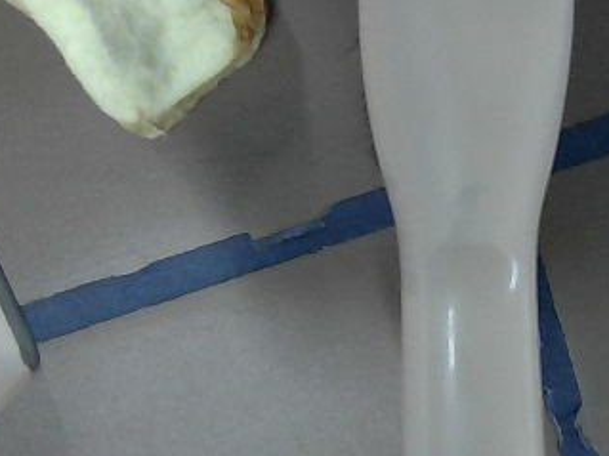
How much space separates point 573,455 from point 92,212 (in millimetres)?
139

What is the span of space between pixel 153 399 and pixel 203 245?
0.04m

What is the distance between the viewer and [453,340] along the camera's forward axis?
0.480 ft

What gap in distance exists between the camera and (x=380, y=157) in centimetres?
16.1

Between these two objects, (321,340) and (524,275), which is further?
(321,340)

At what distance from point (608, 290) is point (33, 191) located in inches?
5.75

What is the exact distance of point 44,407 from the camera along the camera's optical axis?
229mm

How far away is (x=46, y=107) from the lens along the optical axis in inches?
8.68

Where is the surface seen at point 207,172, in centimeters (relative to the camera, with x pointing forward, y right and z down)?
(22.2, -2.4, -1.4)

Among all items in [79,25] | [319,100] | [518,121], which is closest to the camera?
[518,121]

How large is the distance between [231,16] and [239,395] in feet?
0.31

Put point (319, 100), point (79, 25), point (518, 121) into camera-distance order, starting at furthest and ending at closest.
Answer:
point (319, 100)
point (79, 25)
point (518, 121)

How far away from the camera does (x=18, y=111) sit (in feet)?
0.72

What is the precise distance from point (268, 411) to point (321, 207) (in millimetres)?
54

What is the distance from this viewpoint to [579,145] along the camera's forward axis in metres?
0.22

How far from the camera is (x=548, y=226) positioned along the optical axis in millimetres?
223

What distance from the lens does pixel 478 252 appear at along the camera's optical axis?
14.8 centimetres

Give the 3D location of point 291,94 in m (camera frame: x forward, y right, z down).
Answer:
(0.220, -0.003, -0.033)

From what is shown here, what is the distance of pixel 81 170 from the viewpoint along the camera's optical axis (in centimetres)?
22.2

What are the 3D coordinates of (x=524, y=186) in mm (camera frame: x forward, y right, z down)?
(150, 38, -7)

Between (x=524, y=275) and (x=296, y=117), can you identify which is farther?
(x=296, y=117)

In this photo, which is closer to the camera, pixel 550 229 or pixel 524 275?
pixel 524 275
